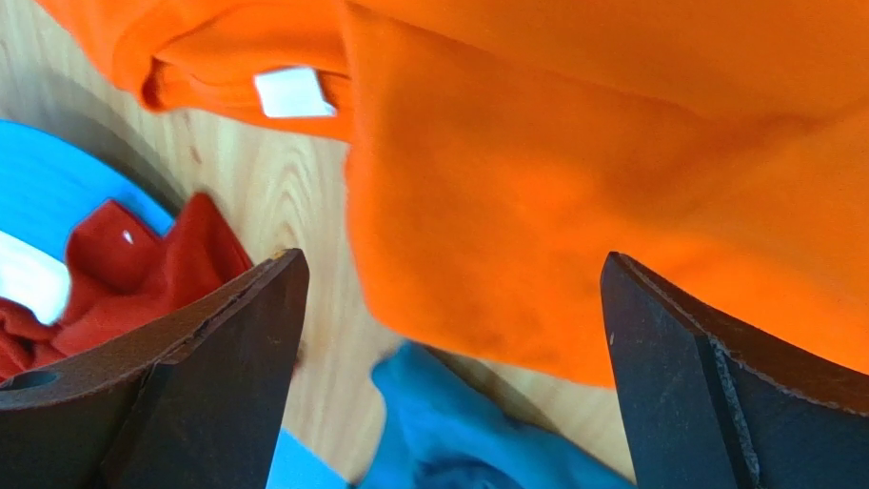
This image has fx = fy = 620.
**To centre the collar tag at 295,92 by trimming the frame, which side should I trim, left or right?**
right

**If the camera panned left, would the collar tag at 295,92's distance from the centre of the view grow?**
no

